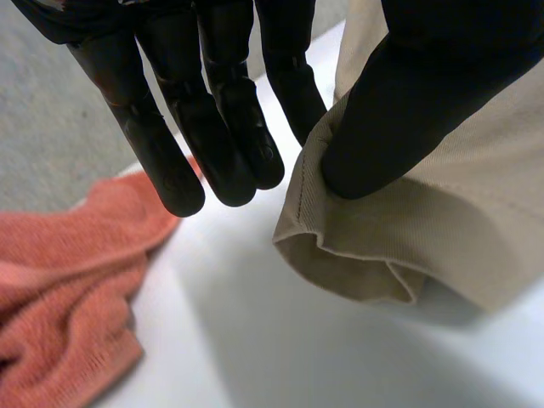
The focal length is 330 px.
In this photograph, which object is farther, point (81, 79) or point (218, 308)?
point (81, 79)

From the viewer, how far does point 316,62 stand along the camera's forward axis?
1.557 feet

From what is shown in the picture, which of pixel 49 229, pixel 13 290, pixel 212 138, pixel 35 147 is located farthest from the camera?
pixel 35 147

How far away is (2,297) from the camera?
0.534 feet

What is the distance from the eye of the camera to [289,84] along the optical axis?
14.6 centimetres

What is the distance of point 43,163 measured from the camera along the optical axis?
492 mm

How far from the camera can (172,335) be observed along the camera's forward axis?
169 millimetres

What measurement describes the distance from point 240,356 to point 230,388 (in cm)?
1.3

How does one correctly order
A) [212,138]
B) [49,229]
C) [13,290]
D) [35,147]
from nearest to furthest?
[212,138]
[13,290]
[49,229]
[35,147]

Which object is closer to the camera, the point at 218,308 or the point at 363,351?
the point at 363,351

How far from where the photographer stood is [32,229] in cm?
19.4

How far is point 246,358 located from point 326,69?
367mm

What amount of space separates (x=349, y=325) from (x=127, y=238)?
0.154 metres

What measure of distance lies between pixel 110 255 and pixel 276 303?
0.109m

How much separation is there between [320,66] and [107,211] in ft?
1.101

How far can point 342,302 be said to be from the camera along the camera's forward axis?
14.8 cm

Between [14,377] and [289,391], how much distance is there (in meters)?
0.126

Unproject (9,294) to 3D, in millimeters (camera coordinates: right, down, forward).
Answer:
(-130, 44, 164)

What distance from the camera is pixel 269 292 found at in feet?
0.550

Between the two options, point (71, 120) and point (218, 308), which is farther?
point (71, 120)

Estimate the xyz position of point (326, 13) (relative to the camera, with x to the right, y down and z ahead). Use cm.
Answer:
(10.5, -37.7, 64.4)

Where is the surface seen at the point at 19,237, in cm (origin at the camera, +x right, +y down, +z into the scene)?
(-14.3, 1.7, 18.7)

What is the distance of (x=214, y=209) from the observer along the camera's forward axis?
0.253 meters
